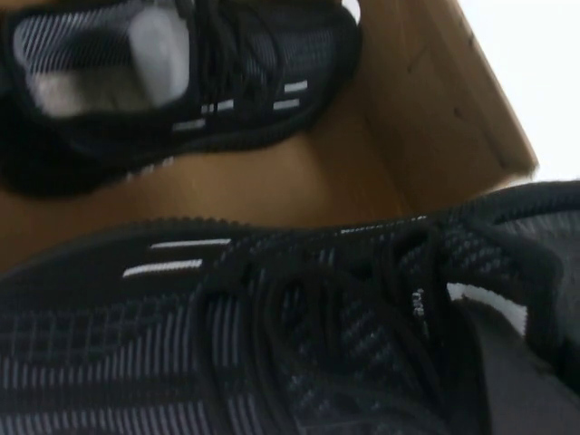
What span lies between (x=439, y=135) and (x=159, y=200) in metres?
0.191

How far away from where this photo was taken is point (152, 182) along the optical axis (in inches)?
14.26

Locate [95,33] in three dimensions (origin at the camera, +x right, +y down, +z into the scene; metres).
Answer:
(-0.112, -0.112, 0.323)

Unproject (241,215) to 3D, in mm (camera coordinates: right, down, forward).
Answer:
(-31, -7, 376)

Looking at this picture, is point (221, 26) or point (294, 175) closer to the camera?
point (221, 26)

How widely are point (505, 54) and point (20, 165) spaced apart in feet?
1.168

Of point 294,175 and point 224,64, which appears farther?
point 294,175

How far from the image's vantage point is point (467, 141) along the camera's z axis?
34.9 cm

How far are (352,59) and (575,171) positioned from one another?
0.631 ft

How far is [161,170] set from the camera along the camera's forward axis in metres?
0.366

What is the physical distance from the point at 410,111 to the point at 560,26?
18.0 cm

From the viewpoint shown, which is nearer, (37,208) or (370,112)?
(37,208)

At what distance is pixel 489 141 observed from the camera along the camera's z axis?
1.097ft

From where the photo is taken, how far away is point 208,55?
29.9 cm

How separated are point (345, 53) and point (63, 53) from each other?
18.8 centimetres

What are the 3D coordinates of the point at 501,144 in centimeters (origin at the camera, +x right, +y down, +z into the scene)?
(12.8, -4.8, 32.8)

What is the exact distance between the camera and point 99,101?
0.345 meters

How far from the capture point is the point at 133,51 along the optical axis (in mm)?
346

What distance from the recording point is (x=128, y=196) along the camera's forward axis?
0.356 m

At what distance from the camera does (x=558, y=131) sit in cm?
43.1

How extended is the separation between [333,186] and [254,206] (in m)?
0.064
